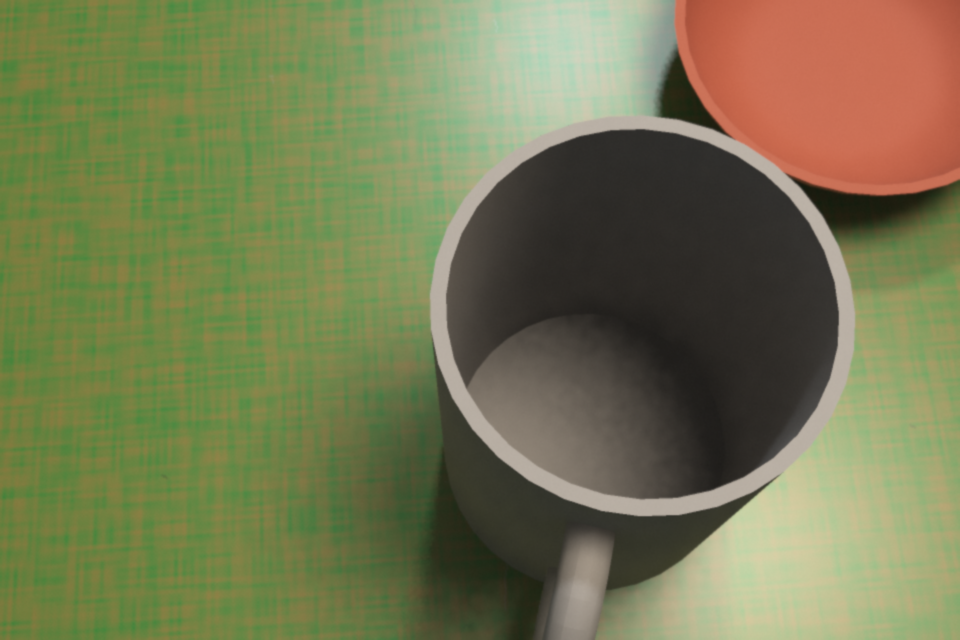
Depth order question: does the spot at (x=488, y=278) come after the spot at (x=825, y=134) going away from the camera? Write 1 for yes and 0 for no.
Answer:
0
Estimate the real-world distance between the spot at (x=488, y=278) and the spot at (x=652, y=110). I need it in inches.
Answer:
About 4.6 inches.
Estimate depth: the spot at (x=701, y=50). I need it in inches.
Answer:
Looks like 14.2 inches.
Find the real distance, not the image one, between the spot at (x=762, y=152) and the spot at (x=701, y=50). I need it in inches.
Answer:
Roughly 1.7 inches in a straight line.
